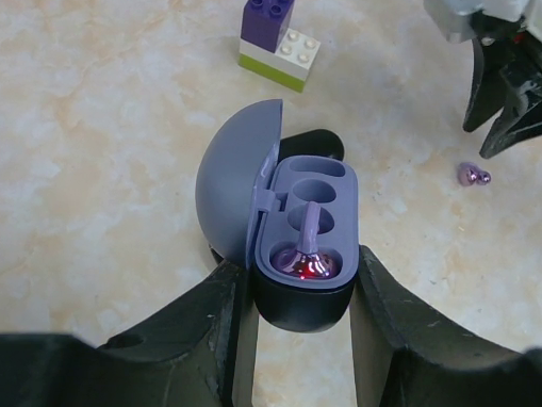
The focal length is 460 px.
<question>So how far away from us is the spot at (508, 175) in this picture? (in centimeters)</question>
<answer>about 42.3 centimeters</answer>
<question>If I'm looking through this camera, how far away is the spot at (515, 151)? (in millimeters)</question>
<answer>about 432 millimeters</answer>
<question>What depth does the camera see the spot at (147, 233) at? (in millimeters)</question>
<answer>about 370 millimeters</answer>
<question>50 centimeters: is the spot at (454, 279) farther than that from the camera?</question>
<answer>no</answer>
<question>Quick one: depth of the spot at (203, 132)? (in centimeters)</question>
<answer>about 40.2 centimeters</answer>
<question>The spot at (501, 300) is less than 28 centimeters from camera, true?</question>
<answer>no</answer>
